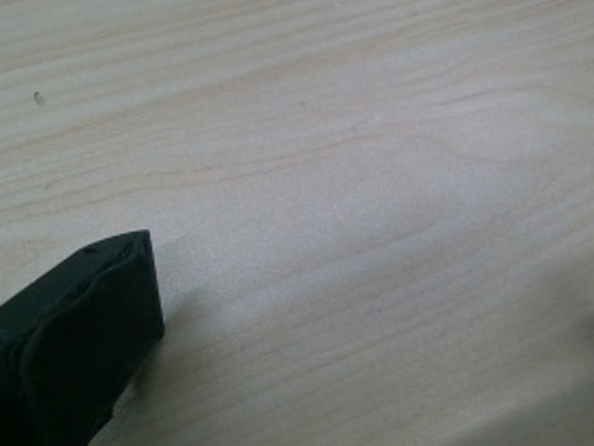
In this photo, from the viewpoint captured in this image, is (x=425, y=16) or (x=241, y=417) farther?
(x=425, y=16)

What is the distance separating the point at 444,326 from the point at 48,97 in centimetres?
11.8

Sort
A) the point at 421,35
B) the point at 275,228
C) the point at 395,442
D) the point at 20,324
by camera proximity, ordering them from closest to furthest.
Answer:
the point at 20,324, the point at 395,442, the point at 275,228, the point at 421,35

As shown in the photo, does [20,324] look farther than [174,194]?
No

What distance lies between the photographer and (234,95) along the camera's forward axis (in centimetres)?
12.7

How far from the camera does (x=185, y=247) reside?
108 mm

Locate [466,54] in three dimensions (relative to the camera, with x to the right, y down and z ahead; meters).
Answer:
(0.047, -0.047, 0.127)

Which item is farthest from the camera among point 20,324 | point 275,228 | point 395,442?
point 275,228

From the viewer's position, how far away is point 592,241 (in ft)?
0.322

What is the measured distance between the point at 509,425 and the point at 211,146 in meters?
0.091

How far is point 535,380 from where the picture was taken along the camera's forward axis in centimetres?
8.7

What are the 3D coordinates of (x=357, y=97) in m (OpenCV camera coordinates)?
(0.016, -0.033, 0.123)

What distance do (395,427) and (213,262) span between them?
0.168ft

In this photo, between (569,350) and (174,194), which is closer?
(569,350)

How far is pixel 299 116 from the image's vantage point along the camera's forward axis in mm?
122

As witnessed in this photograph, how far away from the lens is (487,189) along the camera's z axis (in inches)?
4.21

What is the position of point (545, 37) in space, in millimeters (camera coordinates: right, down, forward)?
(71, -53, 127)

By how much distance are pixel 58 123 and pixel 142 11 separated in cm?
4.4

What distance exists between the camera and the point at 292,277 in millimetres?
102

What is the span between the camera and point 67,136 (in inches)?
4.94

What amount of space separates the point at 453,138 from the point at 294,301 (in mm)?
57

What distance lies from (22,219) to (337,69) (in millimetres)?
87

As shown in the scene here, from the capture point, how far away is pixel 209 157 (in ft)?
0.389
